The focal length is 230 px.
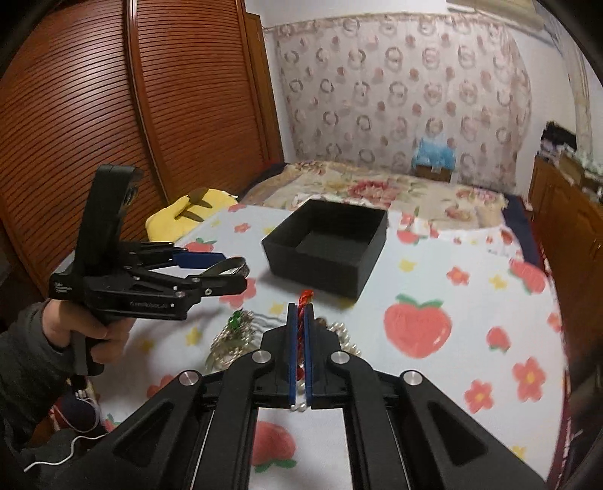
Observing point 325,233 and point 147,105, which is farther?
point 147,105

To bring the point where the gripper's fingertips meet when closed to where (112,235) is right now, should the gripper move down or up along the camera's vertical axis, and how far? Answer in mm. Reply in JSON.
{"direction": "up", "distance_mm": 50}

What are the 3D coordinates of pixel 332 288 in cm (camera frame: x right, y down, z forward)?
(3.8, 4.1, 27.4)

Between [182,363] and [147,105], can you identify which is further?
[147,105]

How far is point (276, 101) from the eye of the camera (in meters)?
1.978

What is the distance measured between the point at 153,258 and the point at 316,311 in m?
0.189

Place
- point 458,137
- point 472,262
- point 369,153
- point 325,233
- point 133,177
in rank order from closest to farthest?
point 133,177
point 472,262
point 325,233
point 458,137
point 369,153

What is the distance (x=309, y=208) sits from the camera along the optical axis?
369 mm

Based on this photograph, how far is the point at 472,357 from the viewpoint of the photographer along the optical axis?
17.3 cm

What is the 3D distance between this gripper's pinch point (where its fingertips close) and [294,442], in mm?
126

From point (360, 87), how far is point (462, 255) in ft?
6.440

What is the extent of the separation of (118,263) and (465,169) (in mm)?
2222

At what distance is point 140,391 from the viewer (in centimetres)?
19.1

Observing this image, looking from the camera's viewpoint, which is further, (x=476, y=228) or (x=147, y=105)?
(x=476, y=228)

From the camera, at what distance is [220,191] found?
0.801 meters

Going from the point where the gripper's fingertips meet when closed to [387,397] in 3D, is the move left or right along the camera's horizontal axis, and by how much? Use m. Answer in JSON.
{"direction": "right", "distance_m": 0.028}

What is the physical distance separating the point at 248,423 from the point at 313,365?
0.033m

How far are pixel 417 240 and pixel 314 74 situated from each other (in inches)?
83.38

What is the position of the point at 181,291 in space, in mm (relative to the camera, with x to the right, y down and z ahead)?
(-84, 26, 149)

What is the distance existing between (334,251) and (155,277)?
25.4 cm

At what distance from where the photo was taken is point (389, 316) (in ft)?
0.786

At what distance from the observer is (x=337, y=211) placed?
0.350 metres

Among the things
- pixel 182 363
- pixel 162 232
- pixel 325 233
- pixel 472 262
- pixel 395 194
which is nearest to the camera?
pixel 182 363

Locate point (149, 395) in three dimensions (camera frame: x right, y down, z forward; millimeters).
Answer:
(-173, 162, 188)

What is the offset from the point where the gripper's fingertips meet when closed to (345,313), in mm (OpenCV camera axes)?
(50, 30, 126)

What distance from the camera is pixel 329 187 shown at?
124.6cm

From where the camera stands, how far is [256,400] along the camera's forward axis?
6.6 centimetres
